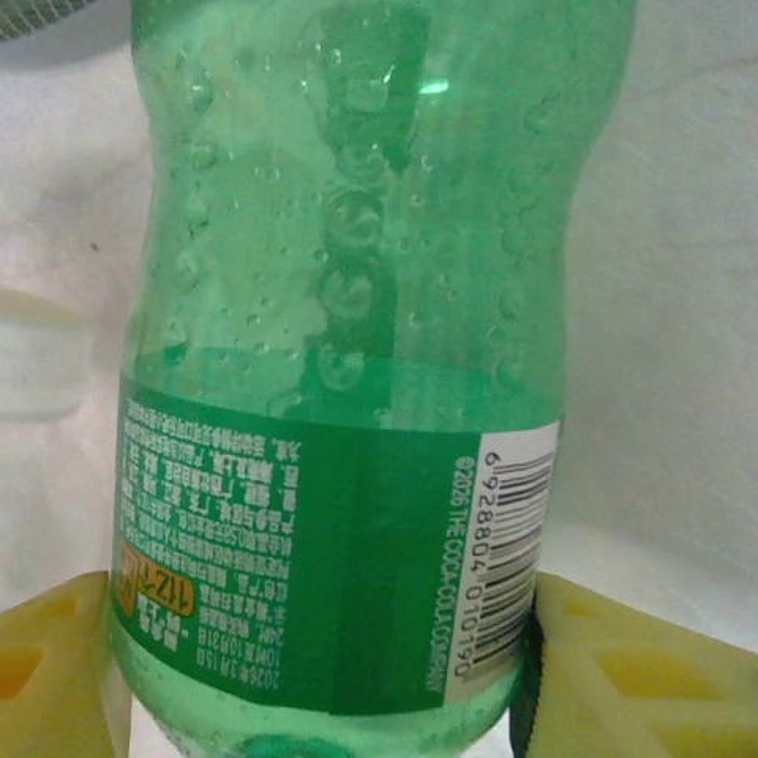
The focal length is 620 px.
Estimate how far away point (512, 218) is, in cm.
7.3
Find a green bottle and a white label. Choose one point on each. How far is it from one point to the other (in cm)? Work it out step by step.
Green bottle: pixel (343, 378), depth ≈ 6.6 cm
White label: pixel (515, 458), depth ≈ 7.0 cm
Difference across the image ≈ 2.2 cm
Depth difference = 7.0 - 6.6 = 0.4 cm
Total distance = sqrt(difference across the image^2 + depth difference^2) = sqrt(2.2^2 + 0.4^2) = 2.2 cm
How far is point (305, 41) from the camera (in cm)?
6.7
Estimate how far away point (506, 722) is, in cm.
12.0
